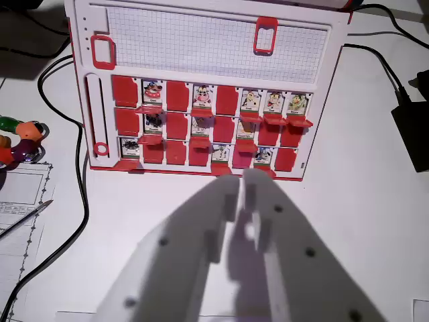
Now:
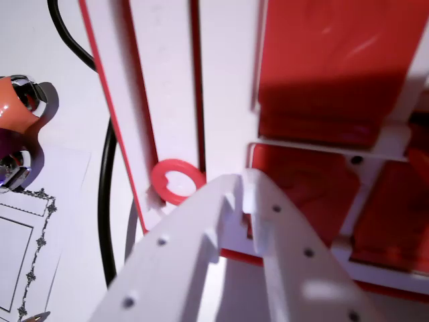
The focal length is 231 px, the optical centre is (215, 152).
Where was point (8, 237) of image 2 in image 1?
[31, 179]
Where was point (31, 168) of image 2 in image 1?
[41, 154]
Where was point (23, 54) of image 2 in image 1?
[27, 111]
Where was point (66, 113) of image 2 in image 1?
[53, 135]
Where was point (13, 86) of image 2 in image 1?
[31, 125]
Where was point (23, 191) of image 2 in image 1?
[36, 163]
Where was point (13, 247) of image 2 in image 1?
[34, 182]
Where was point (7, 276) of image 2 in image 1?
[31, 192]
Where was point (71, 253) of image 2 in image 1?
[61, 180]
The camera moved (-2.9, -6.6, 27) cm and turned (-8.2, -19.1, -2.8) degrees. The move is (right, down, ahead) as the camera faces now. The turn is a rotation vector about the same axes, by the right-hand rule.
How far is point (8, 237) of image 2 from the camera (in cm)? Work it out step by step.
Match in image 1: (31, 179)
Lens distortion: small
Corrected for the turn = (31, 179) rotated by (8.2, 19.1, 2.8) degrees = (134, 138)
Disparity in x = 134 - 8 = 126 px
Pixels from centre = 134 - 215 = -81 px
Depth = (focal length * move right - pixels from centre * move ahead) / disparity = (231 * (-2.9) - (-81) * 27) / 126 = (-669.9 - (-2187)) / 126 = 1517.1 / 126 = 12.0 cm
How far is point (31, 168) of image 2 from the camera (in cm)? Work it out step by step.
Match in image 1: (41, 154)
Lens distortion: small
Corrected for the turn = (41, 154) rotated by (8.2, 19.1, 2.8) degrees = (140, 117)
Disparity in x = 140 - 31 = 109 px
Pixels from centre = 140 - 215 = -75 px
Depth = (focal length * move right - pixels from centre * move ahead) / disparity = (231 * (-2.9) - (-75) * 27) / 109 = (-669.9 - (-2025)) / 109 = 1355.1 / 109 = 12.4 cm
